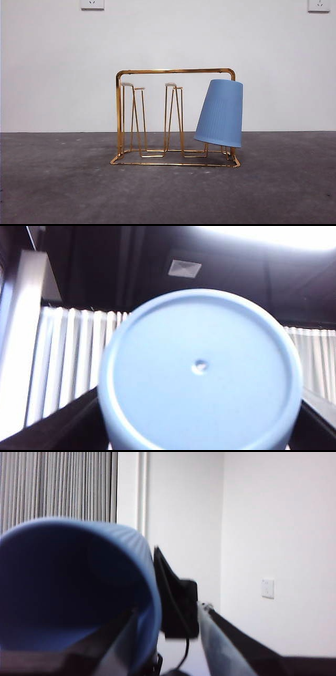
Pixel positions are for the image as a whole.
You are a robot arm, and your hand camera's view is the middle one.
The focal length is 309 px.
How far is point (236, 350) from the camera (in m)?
0.10
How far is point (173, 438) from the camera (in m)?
0.08
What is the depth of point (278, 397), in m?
0.09
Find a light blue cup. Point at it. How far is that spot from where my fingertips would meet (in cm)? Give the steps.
Where the fingertips would meet: pixel (196, 384), depth ≈ 13.3 cm
Light blue cup: pixel (199, 377), depth ≈ 9.1 cm
Forward = object depth - fingertip depth = 9.1 - 13.3 = -4.2 cm
Right of the fingertips ≈ 0.1 cm
Down from the fingertips ≈ -1.1 cm
Distance = √(forward² + right² + down²) = √((-4.2)² + 0.1² + (-1.1)²) = 4.3 cm
